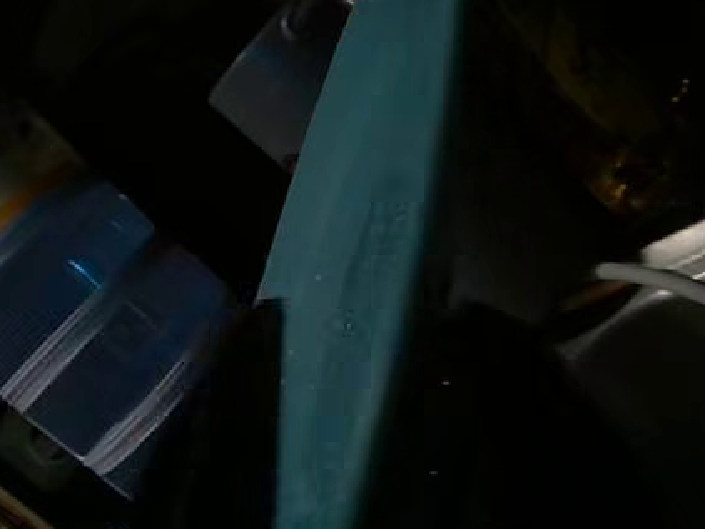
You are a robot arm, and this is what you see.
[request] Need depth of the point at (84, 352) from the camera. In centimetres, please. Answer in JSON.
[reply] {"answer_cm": 60.6}
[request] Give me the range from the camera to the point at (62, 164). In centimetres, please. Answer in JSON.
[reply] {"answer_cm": 67.7}
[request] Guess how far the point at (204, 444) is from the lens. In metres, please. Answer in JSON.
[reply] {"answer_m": 0.077}
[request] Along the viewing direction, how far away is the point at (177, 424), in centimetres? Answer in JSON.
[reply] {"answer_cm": 7.8}
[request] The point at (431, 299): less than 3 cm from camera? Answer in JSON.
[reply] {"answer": false}
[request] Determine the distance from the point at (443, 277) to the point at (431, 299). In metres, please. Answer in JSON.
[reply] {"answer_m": 0.003}
